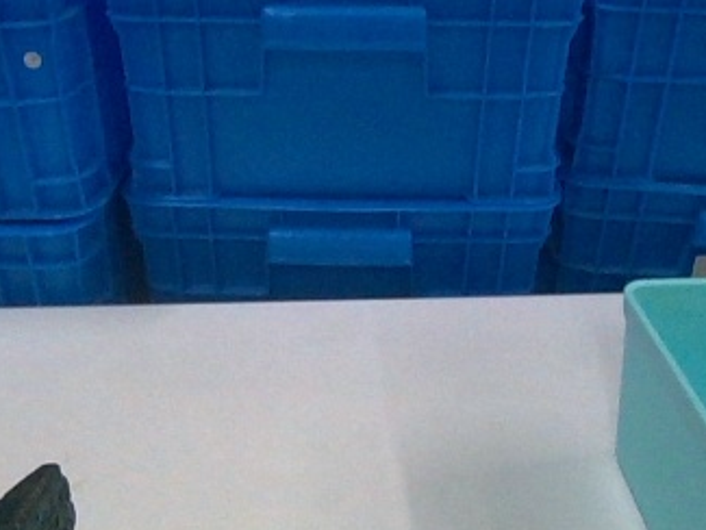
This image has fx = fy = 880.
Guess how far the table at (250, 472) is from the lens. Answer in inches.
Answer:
about 18.2in
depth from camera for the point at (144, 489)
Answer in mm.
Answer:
about 452mm
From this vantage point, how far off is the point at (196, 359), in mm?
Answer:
about 549mm
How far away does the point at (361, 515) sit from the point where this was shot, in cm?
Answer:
about 43.4cm
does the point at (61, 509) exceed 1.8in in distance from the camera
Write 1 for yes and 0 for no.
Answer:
1
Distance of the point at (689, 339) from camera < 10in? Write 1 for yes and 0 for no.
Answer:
0
